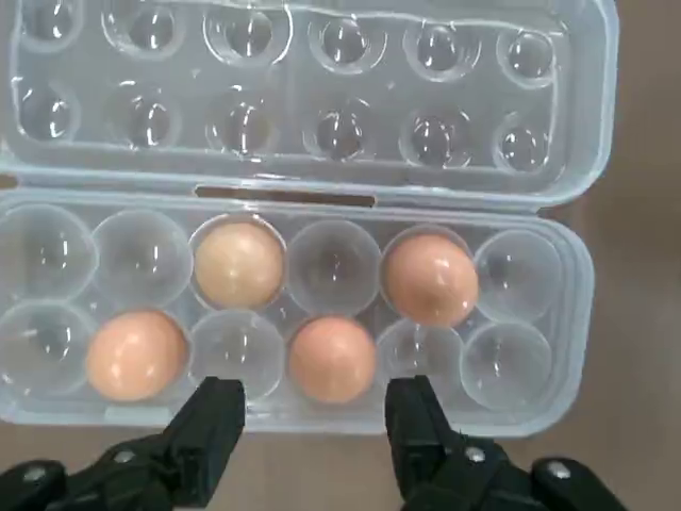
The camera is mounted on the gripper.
* **the orange-brown egg @ (429,274) breadth:** 4 cm
* **estimated depth of the orange-brown egg @ (429,274):** 19 cm
